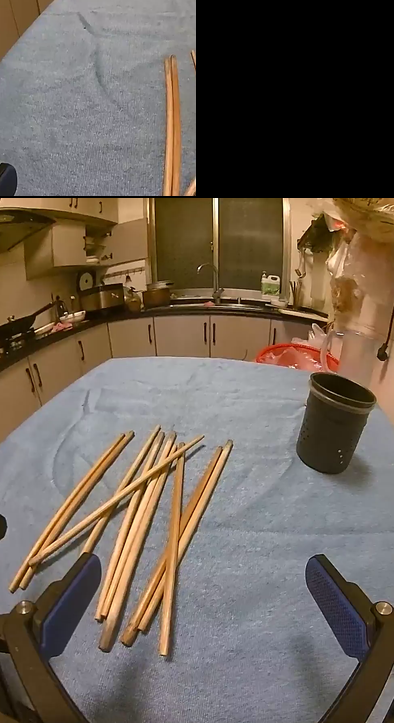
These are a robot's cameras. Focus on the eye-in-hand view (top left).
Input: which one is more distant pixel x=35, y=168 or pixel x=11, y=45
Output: pixel x=11, y=45
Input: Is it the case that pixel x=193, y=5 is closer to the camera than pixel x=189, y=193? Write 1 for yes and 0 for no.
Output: 0
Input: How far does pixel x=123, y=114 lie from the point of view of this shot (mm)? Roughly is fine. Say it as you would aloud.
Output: two hundred twenty-six millimetres
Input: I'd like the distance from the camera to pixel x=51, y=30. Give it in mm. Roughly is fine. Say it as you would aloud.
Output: three hundred seventy-nine millimetres
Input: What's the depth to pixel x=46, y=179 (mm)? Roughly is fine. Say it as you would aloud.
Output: one hundred seventy-eight millimetres
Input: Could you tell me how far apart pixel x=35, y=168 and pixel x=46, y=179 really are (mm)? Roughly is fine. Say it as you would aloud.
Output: sixteen millimetres
